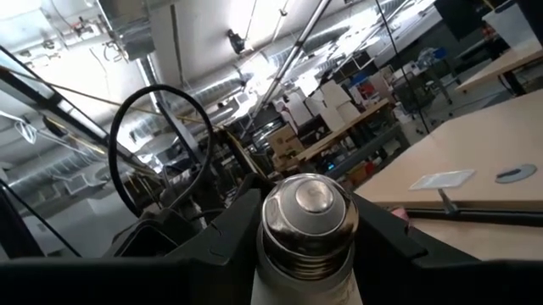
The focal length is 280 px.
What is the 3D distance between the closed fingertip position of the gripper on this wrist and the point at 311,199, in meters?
0.03

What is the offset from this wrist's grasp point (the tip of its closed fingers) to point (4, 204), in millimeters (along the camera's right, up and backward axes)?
(-506, -74, -395)

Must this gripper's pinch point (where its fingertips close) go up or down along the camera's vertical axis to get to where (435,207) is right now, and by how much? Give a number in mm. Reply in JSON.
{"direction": "down", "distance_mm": 104}

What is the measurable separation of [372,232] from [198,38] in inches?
158.63

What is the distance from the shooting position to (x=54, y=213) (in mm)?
4575

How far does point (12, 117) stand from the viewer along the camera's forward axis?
10.454 ft

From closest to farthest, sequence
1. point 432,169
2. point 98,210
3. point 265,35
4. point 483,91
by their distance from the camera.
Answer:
point 432,169 → point 483,91 → point 265,35 → point 98,210

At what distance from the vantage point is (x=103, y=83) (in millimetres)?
3289

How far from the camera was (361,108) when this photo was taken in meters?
2.76

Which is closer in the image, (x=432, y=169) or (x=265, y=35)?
(x=432, y=169)

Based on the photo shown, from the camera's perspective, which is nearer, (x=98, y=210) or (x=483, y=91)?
(x=483, y=91)

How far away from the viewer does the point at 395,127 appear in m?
2.72

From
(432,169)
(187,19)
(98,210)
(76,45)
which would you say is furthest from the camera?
(98,210)

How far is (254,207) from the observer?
0.09 m

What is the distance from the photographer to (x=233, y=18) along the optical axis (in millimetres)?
3641

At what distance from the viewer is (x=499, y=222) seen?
1.538 feet

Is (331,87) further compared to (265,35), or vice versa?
(265,35)

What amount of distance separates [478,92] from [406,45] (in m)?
1.97

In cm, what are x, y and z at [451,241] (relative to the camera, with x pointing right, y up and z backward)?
(32.9, -16.1, -50.6)

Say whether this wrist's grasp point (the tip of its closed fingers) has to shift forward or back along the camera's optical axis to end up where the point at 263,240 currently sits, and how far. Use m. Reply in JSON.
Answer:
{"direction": "back", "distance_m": 0.027}

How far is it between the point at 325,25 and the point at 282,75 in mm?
1174

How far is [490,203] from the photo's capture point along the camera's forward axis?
54.0 cm

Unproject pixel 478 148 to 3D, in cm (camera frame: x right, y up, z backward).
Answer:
(61.5, 1.8, -81.9)

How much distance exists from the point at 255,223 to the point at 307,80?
5833 millimetres

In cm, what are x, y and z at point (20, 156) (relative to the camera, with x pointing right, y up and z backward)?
(-355.2, -2.5, -384.4)

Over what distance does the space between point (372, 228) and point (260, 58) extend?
492.8 centimetres

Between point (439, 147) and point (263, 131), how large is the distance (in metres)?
4.59
